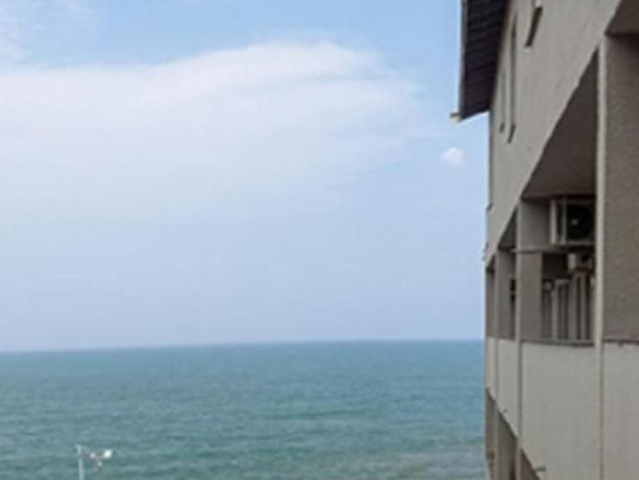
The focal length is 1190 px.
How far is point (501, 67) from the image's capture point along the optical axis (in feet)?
64.5

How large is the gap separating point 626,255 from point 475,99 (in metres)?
18.1

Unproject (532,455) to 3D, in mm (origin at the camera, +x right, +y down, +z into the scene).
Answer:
(2173, 2204, 12551)

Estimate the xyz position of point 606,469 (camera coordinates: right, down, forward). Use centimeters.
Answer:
(165, 132, 710)

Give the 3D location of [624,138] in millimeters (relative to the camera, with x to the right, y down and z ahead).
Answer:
(1726, -581, 6872)

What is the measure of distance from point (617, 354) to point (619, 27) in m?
1.83

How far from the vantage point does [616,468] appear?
6.75 metres

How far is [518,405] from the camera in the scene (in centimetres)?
1430

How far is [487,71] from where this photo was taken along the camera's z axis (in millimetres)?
22187

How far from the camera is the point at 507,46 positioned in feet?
58.0

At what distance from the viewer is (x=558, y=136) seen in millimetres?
10588

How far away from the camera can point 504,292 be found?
76.4 feet

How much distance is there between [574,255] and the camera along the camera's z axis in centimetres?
1573

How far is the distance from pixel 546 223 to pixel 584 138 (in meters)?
5.11

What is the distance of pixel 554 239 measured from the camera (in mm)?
14050
